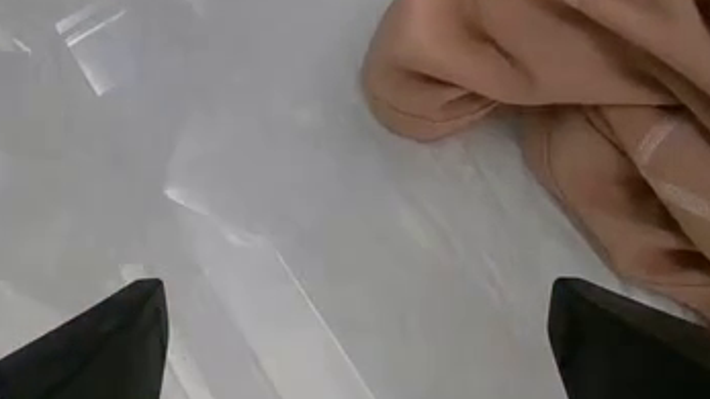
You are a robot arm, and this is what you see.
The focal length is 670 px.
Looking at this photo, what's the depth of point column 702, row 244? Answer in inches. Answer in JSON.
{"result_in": 9.8}

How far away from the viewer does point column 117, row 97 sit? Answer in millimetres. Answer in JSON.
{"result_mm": 334}

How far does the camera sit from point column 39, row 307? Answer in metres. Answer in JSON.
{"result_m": 0.291}

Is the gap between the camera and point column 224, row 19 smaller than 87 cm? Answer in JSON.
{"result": true}

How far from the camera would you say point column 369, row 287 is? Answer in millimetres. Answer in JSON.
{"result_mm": 287}

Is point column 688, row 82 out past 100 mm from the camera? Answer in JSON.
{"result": true}

